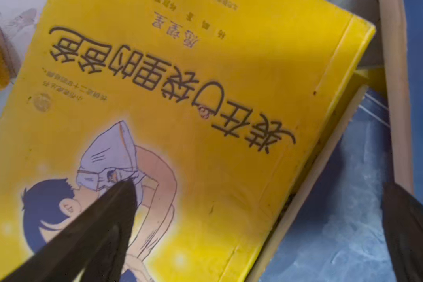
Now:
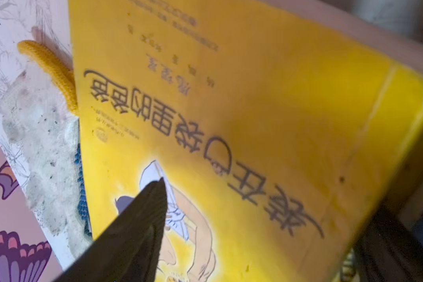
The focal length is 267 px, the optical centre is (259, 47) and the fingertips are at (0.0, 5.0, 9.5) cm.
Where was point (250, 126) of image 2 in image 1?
[248, 67]
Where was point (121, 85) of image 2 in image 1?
[104, 43]
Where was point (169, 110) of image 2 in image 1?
[162, 63]
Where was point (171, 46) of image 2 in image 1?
[188, 6]
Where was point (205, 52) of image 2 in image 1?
[224, 10]
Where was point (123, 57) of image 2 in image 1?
[120, 15]
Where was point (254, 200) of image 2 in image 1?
[236, 134]
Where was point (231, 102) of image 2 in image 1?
[236, 49]
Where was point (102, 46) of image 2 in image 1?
[93, 4]
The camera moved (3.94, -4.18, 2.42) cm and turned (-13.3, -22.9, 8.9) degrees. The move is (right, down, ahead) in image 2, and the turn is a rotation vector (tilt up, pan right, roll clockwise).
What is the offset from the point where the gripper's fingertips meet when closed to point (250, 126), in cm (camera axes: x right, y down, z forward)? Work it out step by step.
Match in image 1: (248, 67)
Lens distortion: small
Corrected for the turn = (248, 67) rotated by (13.3, 22.9, -8.9) degrees = (358, -4)
Disparity in y = -4 - 126 = -130 px
Pixels from centre = -4 - 47 = -51 px
Depth = (focal length × move down - pixels from centre × move ahead) / disparity = (267 × (-4.18) - (-51) × 2.42) / (-130) = (-1116.06 - (-123.42)) / (-130) = -992.64 / (-130) = 7.6 cm
Right of the camera ≈ -0.3 cm
Down from the camera ≈ 2.1 cm
Offset = (right, down, depth) - fingertips = (-0.3, 2.1, 7.6) - (0.0, 5.0, 9.5) = (-0.3, -2.9, -1.9) cm
Is that point where the fingertips would close? no
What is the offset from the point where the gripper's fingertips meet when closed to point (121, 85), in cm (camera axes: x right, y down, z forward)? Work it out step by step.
Match in image 1: (104, 43)
Lens distortion: small
Corrected for the turn = (104, 43) rotated by (13.3, 22.9, -8.9) degrees = (220, -2)
Disparity in x = 220 - 121 = 99 px
Pixels from centre = 220 - 259 = -39 px
Depth = (focal length × move right - pixels from centre × move ahead) / disparity = (267 × 3.94 - (-39) × 2.42) / 99 = (1051.98 - (-94.38)) / 99 = 1146.36 / 99 = 11.6 cm
Right of the camera = (x - centre x) × depth / focal length = (121 - 259) × 11.6 / 267 = -6.0 cm
Down from the camera = (y - centre y) × depth / focal length = (85 - 47) × 11.6 / 267 = 1.7 cm
Offset = (right, down, depth) - fingertips = (-6.0, 1.7, 11.6) - (0.0, 5.0, 9.5) = (-6.0, -3.3, 2.1) cm
Is that point where the fingertips would close? no
